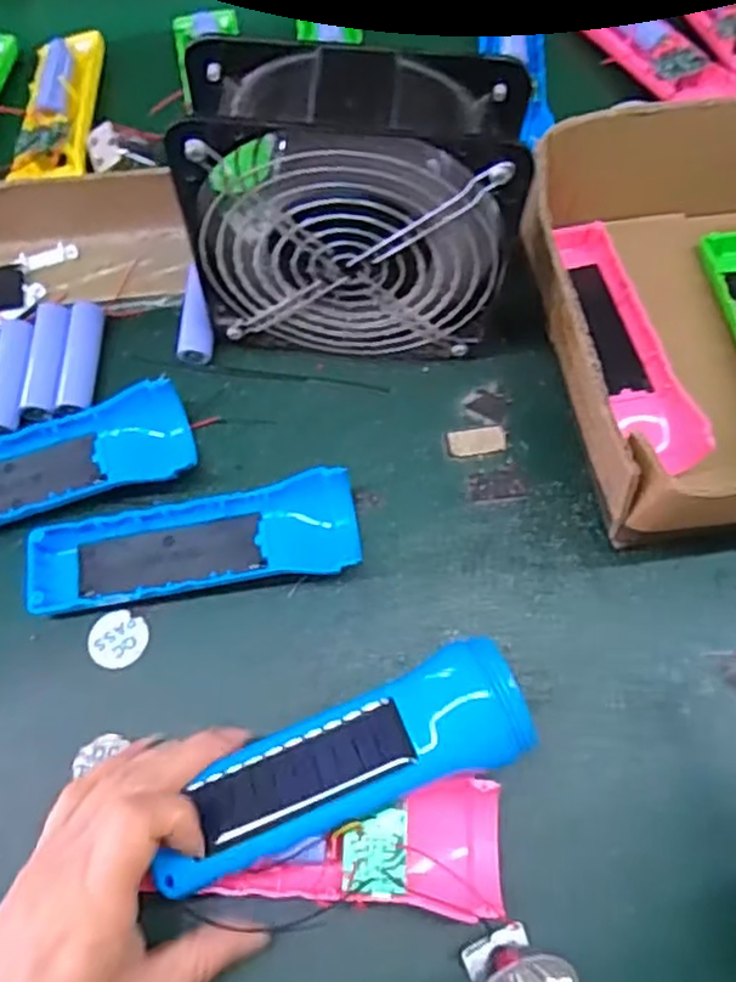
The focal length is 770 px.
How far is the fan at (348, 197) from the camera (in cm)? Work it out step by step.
Opposite edges: (167, 164), (534, 164)
Real size ≈ 17.8 cm
Size in the image = 534 - 167 = 367 px
Depth = focal length × real size / size in the image = 770 × 17.8 / 367 = 37.3 cm
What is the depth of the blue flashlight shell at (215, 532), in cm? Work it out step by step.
Opposite edges: (25, 566), (356, 517)
Real size ≈ 16.3 cm
Size in the image = √((356 - 25)² + (566 - 517)²) = 335 px
Depth = focal length × real size / size in the image = 770 × 16.3 / 335 = 37.5 cm
